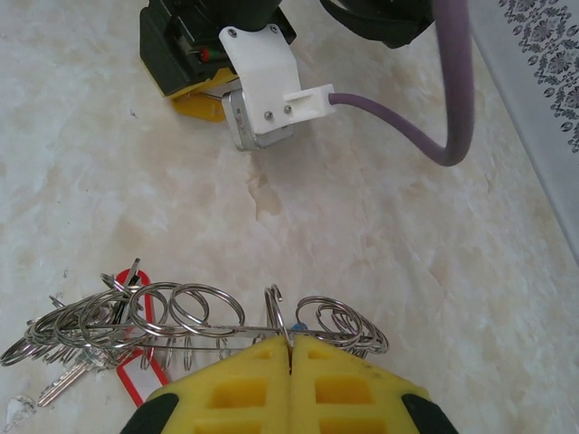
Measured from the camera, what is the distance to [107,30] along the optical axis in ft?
1.011

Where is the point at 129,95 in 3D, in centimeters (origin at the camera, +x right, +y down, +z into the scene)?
(-13.3, -10.5, 29.5)

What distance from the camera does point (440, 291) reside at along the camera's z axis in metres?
0.354

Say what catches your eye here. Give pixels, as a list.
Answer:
- key-fringed grey metal keyring (209, 329)

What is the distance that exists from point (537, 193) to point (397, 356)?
0.346 meters

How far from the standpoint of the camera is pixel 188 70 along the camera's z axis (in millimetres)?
238

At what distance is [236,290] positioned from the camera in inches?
10.73

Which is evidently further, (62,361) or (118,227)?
(118,227)

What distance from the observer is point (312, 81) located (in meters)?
0.389

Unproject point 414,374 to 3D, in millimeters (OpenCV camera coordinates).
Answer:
(109, 135, 309)

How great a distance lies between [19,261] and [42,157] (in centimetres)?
7.6

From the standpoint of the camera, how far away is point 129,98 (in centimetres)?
29.4

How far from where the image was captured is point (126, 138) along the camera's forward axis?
28.0 centimetres

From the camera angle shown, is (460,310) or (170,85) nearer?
(170,85)

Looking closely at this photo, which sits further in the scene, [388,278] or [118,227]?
[388,278]

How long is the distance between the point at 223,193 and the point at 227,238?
0.039m

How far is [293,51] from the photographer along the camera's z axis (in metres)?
0.394

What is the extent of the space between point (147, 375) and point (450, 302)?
28.4cm
